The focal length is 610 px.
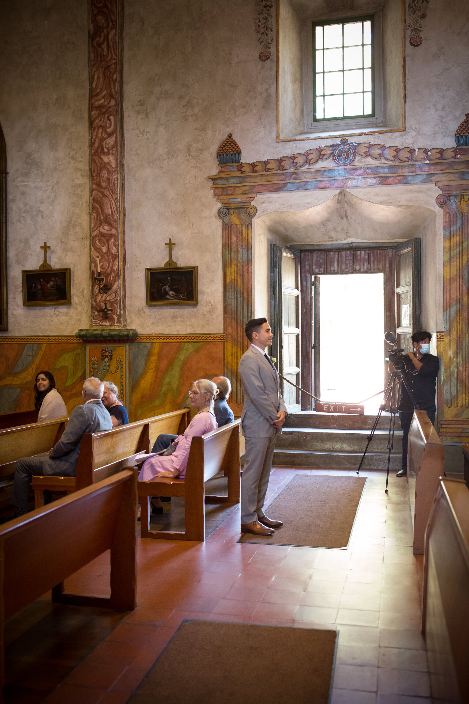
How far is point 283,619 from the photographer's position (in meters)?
3.38

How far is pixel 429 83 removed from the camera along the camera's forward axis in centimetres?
771

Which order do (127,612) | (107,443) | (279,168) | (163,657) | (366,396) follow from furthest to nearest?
(366,396) > (279,168) > (107,443) > (127,612) > (163,657)

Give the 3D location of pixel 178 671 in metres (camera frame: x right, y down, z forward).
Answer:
(-0.26, 1.48, 2.82)

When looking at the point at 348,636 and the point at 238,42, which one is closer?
the point at 348,636

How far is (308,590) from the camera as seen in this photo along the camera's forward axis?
150 inches

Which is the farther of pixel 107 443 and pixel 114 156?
pixel 114 156

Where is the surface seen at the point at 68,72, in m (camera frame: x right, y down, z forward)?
(-2.41, -4.04, 8.81)

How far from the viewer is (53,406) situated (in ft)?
21.9

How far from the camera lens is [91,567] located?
4227mm

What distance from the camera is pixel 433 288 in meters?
7.80

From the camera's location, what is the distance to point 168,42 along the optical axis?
27.8ft

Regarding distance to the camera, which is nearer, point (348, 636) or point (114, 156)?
point (348, 636)

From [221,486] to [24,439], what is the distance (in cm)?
216

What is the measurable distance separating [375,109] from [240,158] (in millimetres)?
2043

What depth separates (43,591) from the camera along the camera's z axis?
9.12 feet

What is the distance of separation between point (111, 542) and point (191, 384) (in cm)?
497

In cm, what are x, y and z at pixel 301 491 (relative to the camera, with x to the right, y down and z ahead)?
(71, 147, 643)

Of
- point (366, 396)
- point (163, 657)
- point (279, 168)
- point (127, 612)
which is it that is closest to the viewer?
point (163, 657)

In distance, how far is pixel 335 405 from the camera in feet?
28.9

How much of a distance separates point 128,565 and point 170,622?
0.43m

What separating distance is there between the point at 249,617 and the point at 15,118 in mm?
8175

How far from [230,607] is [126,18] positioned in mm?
8140
